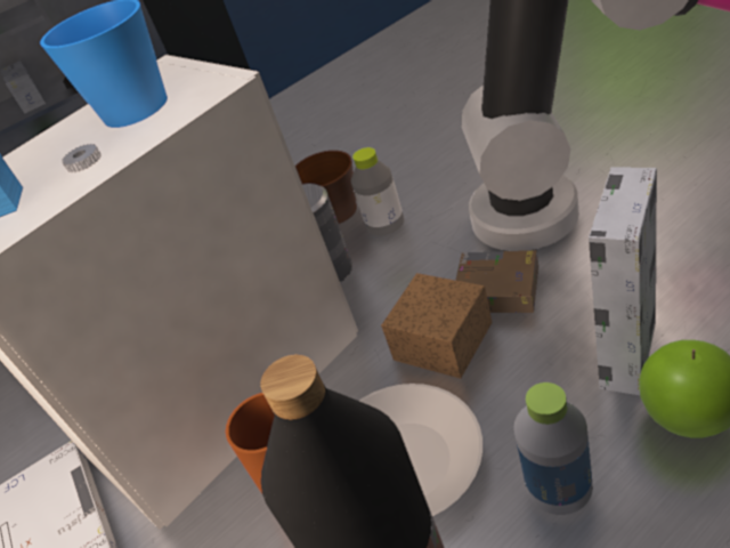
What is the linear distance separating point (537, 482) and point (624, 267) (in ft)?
0.613

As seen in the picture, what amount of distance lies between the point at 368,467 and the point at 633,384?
0.369 metres

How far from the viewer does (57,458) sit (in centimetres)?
76.3

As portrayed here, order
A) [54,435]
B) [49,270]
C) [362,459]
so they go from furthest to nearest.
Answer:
[54,435] → [49,270] → [362,459]

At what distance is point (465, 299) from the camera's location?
0.733 meters

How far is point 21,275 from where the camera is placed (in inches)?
20.05

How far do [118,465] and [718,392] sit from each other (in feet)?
1.682

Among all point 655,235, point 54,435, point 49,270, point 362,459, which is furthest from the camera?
point 54,435

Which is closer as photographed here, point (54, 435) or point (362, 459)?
point (362, 459)

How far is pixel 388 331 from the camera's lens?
0.739 m

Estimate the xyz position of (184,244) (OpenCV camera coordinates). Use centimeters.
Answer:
(-15.6, -2.5, 60.5)

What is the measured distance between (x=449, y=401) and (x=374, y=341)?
0.145 meters

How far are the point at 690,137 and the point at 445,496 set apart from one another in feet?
1.979

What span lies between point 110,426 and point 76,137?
0.253m

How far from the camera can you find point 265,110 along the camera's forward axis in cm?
62.5

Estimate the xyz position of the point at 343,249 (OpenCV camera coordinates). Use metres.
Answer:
(-0.026, -0.031, 0.879)

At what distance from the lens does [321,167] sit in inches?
39.87

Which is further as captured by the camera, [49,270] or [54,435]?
[54,435]

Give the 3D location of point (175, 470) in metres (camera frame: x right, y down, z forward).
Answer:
(-0.183, 0.190, 0.675)

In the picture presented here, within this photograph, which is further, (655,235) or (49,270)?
(655,235)

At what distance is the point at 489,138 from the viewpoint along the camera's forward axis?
0.758 meters

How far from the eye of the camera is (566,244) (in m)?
0.840

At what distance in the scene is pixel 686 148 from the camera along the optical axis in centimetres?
91.5
